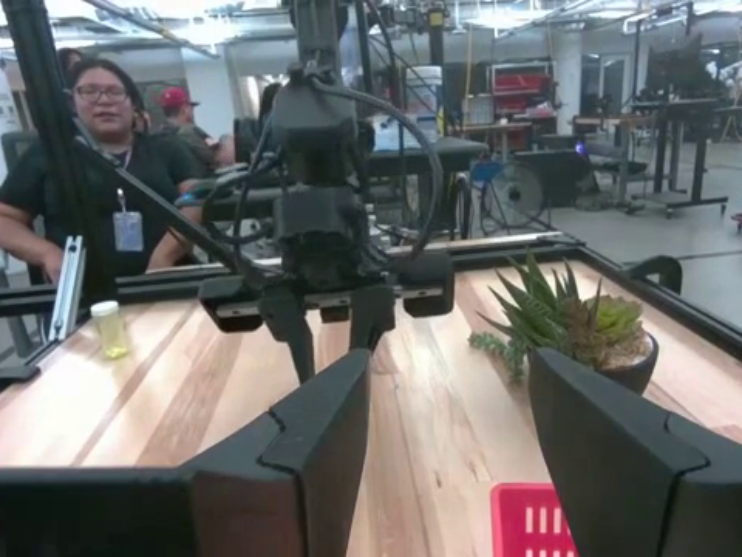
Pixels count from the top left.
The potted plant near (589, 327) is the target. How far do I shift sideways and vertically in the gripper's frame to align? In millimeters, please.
The gripper should go 130 millimeters to the right and 109 millimeters down.

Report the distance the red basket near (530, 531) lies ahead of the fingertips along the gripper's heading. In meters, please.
Close to 0.102 meters.

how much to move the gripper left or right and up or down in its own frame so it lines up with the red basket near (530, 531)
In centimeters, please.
The sideways and vertical offset from the gripper's axis to the red basket near (530, 531) is 5.5 centimeters to the right and 15.6 centimeters down.

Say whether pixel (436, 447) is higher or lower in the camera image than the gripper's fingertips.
Pixel (436, 447) is lower in the camera image.

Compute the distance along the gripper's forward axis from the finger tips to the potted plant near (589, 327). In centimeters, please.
About 24.8 centimeters.

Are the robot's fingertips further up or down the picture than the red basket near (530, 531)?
The robot's fingertips are further up in the picture.

